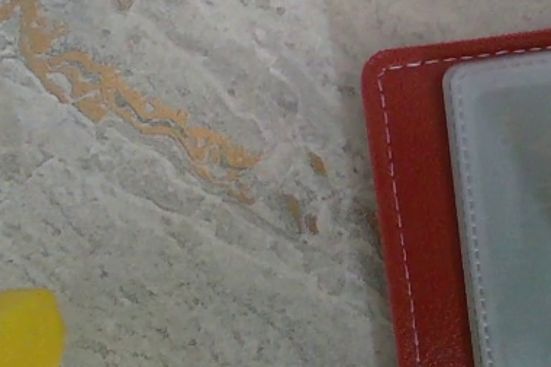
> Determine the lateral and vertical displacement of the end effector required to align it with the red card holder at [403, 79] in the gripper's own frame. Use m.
Shift 0.010 m right and 0.033 m up.
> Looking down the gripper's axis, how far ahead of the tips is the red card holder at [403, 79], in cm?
Around 2.3 cm to go.
